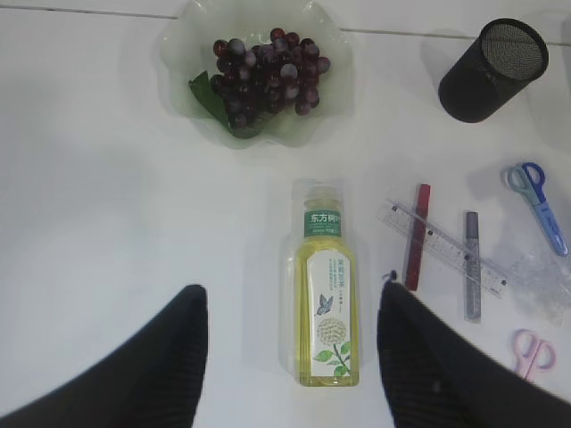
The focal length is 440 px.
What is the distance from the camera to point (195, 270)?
0.478m

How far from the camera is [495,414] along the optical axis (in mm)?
64

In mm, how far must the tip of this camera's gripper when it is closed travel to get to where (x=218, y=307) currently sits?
368

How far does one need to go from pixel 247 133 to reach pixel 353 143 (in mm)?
137

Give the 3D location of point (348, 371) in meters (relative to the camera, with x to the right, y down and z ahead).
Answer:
(0.058, 0.161, 0.412)

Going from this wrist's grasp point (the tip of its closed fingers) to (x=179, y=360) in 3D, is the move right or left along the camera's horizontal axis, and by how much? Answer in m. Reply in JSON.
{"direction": "left", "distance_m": 0.025}

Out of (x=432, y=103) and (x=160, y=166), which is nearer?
(x=160, y=166)

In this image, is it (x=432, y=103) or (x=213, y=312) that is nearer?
(x=213, y=312)

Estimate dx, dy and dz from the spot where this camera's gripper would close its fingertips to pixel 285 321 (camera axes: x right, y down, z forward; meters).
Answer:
(-0.003, 0.101, 0.355)

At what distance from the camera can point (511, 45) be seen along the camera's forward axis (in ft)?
1.631

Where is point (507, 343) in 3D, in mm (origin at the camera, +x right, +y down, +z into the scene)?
(250, 164, 501)

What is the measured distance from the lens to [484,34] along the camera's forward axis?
1.615 feet

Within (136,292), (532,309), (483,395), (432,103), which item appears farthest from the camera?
(432,103)

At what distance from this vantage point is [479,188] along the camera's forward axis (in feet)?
1.815

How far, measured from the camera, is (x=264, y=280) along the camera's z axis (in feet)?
1.593

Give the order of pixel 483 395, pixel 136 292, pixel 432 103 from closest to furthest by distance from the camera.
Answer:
1. pixel 483 395
2. pixel 136 292
3. pixel 432 103

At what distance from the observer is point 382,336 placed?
4.52 inches

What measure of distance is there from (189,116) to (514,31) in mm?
379

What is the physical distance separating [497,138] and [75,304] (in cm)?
54.0

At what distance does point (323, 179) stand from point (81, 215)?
274mm

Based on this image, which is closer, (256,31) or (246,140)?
(246,140)

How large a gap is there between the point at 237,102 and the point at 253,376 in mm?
292

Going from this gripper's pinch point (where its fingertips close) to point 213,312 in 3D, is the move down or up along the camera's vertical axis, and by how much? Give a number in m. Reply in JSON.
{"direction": "down", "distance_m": 0.089}

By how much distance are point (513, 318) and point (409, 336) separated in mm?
492

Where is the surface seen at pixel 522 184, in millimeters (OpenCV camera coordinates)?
(299, -19, 560)

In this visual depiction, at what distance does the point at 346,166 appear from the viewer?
53.8 cm

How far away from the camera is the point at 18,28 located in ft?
1.737
